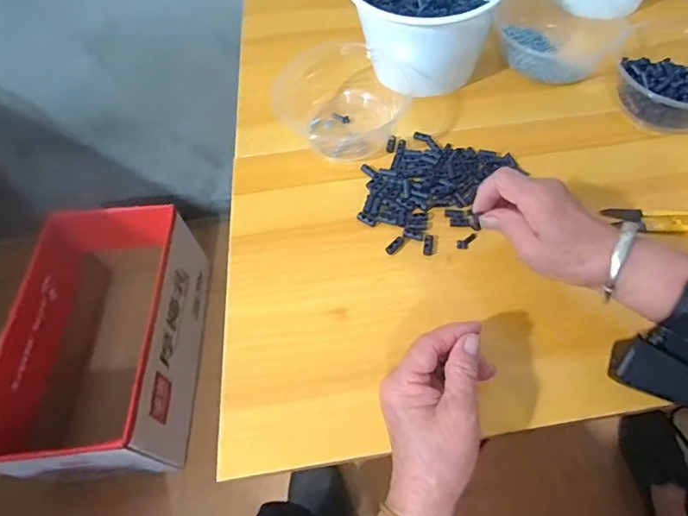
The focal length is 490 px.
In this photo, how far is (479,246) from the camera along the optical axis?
1.385 ft

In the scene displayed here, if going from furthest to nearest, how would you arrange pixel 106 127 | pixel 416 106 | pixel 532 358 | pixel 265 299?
pixel 106 127 → pixel 416 106 → pixel 265 299 → pixel 532 358

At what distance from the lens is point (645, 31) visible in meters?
0.533

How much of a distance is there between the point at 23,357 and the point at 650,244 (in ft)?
2.750

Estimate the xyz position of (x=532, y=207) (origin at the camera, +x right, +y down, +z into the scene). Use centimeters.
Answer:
(13.2, -3.5, 32.9)

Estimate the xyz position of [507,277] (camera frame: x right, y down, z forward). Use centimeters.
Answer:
(13.9, 1.6, 40.6)

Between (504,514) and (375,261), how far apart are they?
512 mm

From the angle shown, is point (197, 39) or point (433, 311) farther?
point (197, 39)

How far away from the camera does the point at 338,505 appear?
649 mm

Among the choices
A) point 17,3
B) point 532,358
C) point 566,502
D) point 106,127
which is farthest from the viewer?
point 106,127

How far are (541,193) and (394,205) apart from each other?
0.499 feet

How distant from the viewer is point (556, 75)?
48.9 cm

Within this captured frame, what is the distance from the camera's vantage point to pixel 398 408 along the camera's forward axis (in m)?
0.310

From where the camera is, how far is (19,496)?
0.805m

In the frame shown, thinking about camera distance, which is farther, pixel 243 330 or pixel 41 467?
pixel 41 467

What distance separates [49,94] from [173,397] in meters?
0.489

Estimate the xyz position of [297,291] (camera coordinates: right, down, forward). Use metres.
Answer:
(-0.037, 0.026, 0.426)

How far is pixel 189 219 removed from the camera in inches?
39.60

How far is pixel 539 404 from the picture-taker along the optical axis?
0.360 meters

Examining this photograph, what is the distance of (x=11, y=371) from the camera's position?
773 mm

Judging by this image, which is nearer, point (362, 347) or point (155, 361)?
point (362, 347)

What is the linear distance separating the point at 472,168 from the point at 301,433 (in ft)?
0.896

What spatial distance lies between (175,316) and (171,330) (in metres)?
0.024
